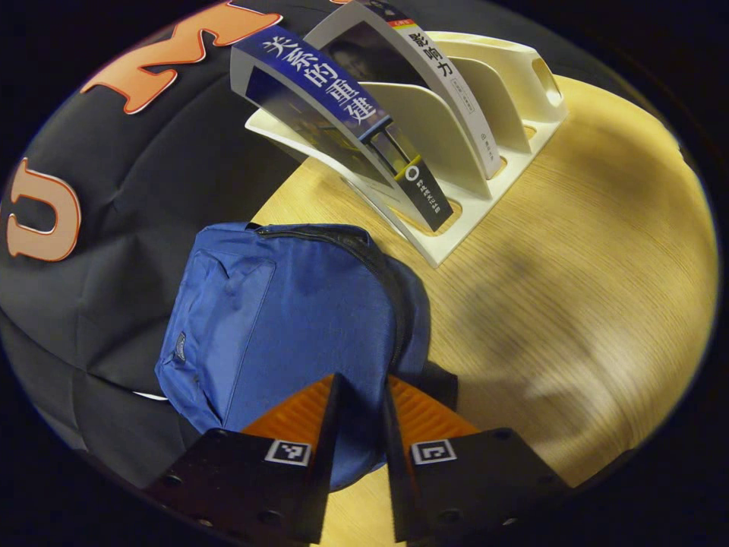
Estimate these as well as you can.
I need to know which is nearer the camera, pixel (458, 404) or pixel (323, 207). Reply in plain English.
Measured from the camera, the closer of pixel (458, 404) and pixel (323, 207) is pixel (458, 404).
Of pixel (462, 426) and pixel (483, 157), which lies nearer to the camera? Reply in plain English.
For pixel (462, 426) versus pixel (483, 157), closer to the camera is pixel (462, 426).
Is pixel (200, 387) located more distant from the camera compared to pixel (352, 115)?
Yep.
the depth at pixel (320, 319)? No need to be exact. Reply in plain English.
The estimated depth of pixel (320, 319) from the camera is 189 mm.
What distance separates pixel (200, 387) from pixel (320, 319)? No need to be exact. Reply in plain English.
The distance from pixel (200, 387) to pixel (320, 319) is 216 mm.
